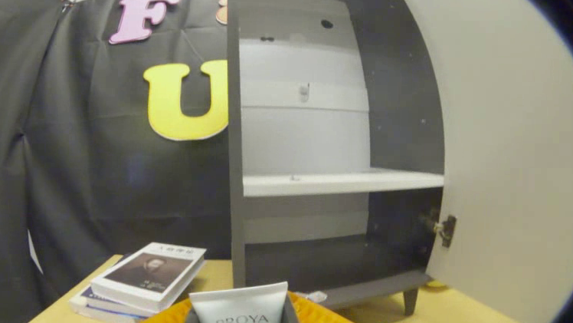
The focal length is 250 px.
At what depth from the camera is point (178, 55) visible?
575 mm

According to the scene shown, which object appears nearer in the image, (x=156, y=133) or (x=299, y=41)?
(x=299, y=41)

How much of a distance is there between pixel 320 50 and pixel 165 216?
55.8 cm

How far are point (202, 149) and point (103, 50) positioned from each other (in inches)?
19.53

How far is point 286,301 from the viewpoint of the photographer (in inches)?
4.80

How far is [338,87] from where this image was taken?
42.3cm

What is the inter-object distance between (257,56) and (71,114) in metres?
0.55

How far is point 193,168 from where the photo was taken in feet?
1.89

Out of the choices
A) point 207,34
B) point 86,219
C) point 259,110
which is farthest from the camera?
point 207,34

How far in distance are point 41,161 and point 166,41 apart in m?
0.55

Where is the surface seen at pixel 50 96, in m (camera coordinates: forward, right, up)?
(0.454, -0.692, 0.251)

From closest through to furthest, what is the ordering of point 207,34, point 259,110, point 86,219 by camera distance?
point 259,110 → point 86,219 → point 207,34

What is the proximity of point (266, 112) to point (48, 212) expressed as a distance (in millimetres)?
688

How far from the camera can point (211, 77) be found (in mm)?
595

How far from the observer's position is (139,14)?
555 millimetres

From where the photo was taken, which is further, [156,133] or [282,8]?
[156,133]

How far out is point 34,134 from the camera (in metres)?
0.43

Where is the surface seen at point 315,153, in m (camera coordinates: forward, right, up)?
(0.398, 0.047, 0.014)

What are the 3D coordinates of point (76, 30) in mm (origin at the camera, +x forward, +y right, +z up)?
(479, -663, 540)

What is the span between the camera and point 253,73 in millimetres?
370

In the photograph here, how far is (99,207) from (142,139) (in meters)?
0.24

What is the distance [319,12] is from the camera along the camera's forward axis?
42.1 cm

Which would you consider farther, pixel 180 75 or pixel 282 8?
pixel 180 75
